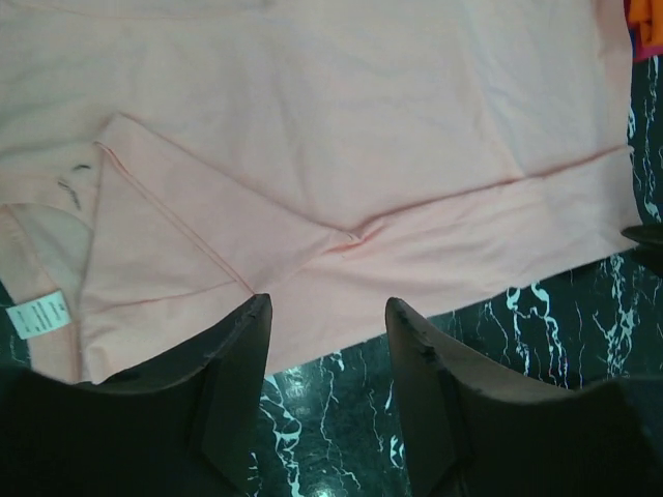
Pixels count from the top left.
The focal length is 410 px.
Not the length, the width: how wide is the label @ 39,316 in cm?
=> 2.5 centimetres.
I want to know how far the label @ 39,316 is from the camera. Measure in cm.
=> 28.6 centimetres.
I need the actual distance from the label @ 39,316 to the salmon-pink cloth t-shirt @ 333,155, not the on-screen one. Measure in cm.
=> 26.0 centimetres.
